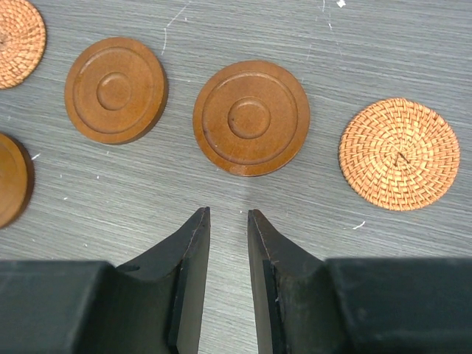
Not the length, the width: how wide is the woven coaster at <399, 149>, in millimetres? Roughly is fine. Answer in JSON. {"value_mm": 98}
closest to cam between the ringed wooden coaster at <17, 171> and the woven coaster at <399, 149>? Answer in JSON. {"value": "woven coaster"}
